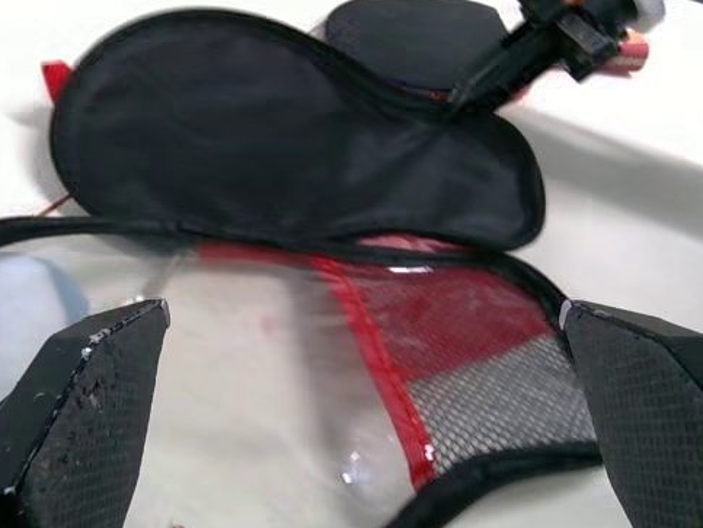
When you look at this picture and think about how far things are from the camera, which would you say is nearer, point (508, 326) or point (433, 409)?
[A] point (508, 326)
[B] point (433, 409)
[B]
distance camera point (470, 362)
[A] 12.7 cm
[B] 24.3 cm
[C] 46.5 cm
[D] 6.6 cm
[B]
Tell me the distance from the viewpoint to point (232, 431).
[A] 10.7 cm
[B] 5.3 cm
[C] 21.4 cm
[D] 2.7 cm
[C]
